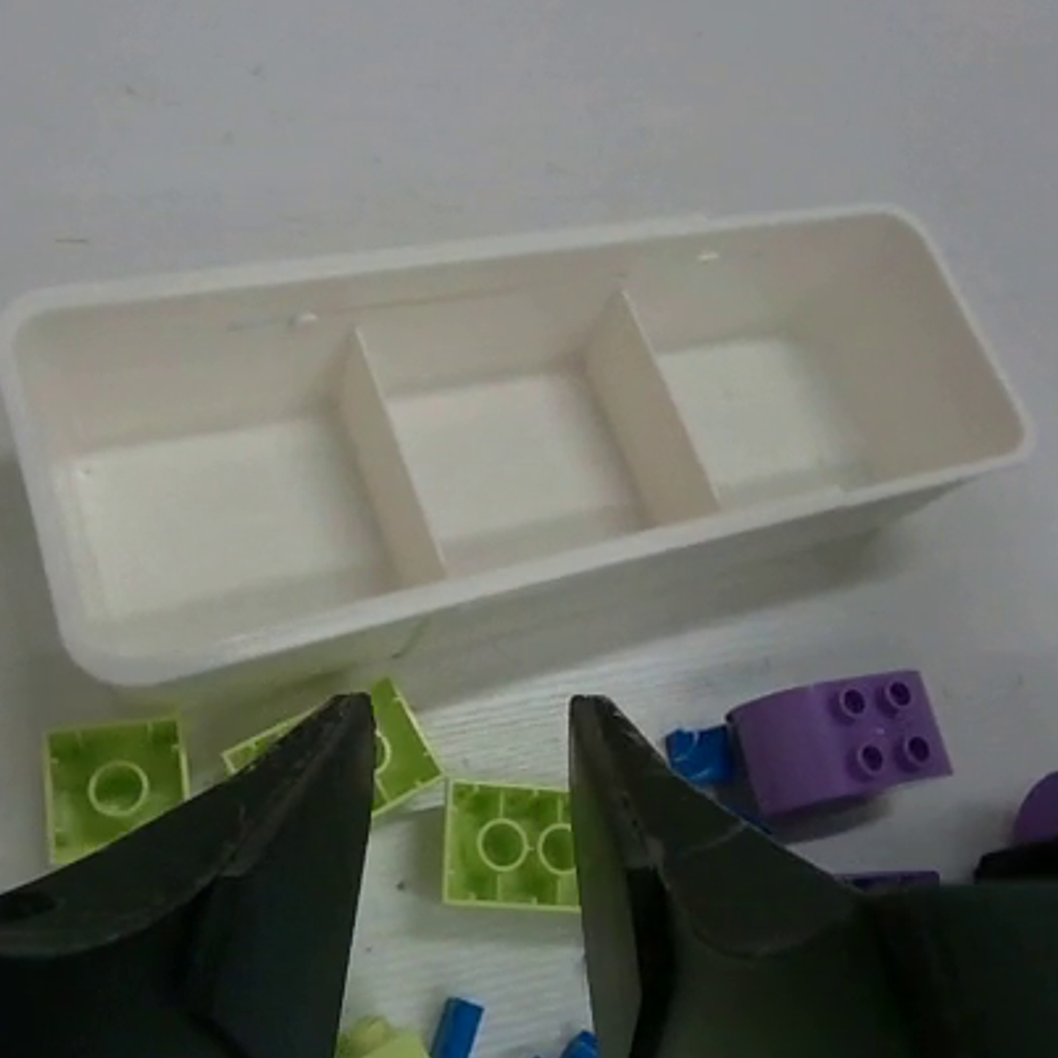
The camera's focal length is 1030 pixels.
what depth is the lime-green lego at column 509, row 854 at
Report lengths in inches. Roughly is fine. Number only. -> 10
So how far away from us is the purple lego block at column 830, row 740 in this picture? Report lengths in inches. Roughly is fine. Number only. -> 11
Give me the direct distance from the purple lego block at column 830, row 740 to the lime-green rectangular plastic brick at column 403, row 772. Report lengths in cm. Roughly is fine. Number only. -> 12
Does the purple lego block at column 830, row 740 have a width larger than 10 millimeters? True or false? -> true
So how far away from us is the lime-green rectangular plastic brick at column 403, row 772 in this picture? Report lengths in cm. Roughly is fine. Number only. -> 26
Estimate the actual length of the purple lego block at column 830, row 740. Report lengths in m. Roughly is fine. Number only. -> 0.06
